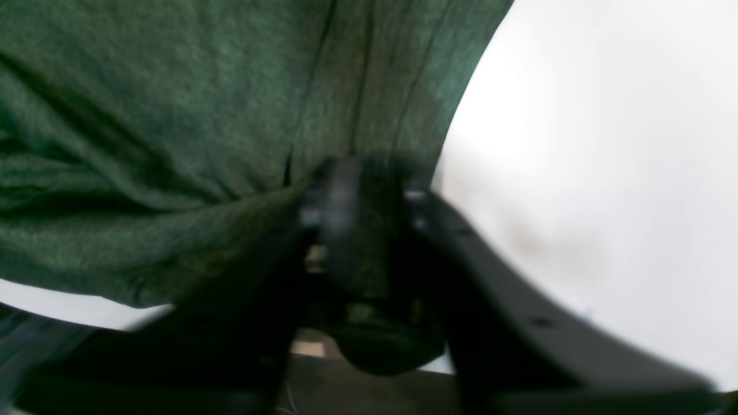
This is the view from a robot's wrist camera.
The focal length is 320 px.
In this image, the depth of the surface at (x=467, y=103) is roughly 0.108 m.
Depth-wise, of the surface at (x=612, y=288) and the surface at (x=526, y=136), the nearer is the surface at (x=526, y=136).
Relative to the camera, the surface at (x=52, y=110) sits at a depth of 0.089 m.
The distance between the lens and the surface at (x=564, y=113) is 0.108 m.
